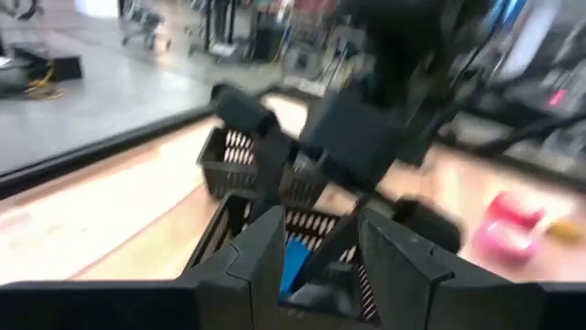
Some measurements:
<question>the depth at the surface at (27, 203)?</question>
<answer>0.30 meters</answer>
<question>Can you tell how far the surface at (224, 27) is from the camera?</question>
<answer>4.03 meters</answer>
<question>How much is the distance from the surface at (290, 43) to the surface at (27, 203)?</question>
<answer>3.92 meters</answer>
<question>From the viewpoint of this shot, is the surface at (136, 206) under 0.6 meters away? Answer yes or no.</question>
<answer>Yes</answer>
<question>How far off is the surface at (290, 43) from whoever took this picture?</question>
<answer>3.85 meters</answer>
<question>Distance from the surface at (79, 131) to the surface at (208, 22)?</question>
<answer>2.73 meters</answer>
